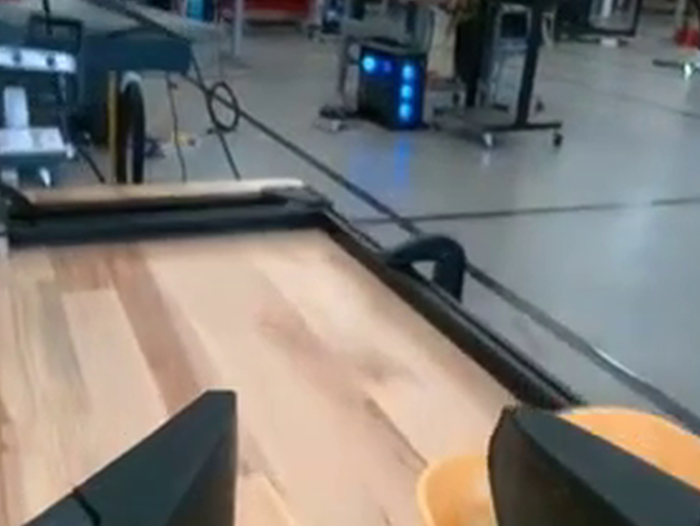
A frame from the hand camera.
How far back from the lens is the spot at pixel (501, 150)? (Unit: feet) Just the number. 16.3
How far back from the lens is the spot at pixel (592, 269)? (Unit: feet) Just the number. 10.7
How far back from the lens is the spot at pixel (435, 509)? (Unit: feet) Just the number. 1.1
